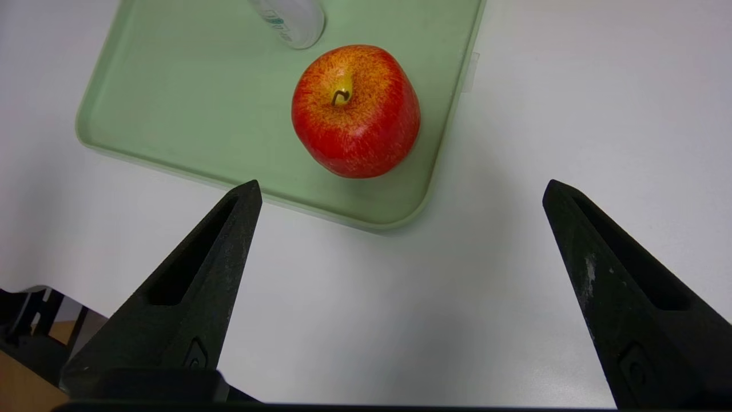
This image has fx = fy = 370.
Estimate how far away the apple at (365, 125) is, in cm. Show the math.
Physical span ≈ 7.9 cm
Edge pixels: (319, 57), (393, 167)
Span in the image = √((393 − 319)² + (167 − 57)²) = 133 px
Depth = focal length × physical span / span in the image = 370 × 7.9 / 133 = 22.0 cm
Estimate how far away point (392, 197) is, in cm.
26.1
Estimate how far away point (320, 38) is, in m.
0.31
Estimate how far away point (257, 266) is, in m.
0.29
